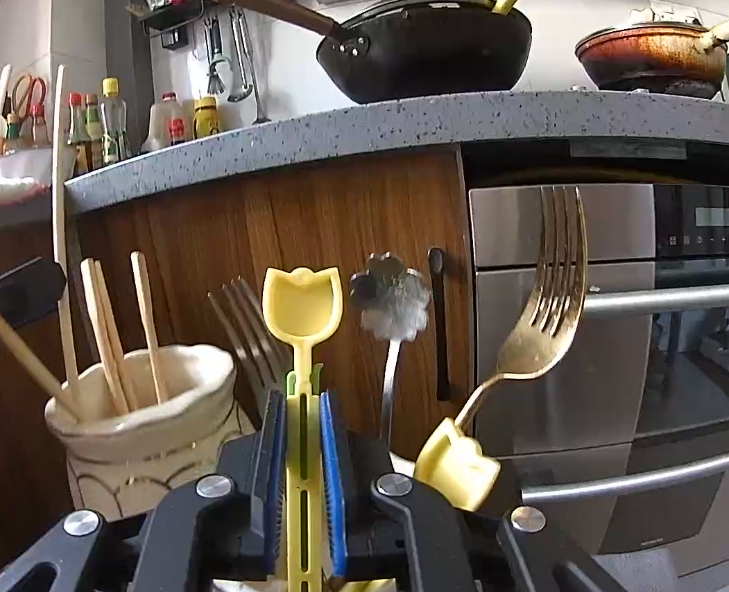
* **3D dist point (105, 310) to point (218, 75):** 35.9 in
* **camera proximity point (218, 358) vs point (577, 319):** point (577, 319)
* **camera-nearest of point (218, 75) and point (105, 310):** point (105, 310)
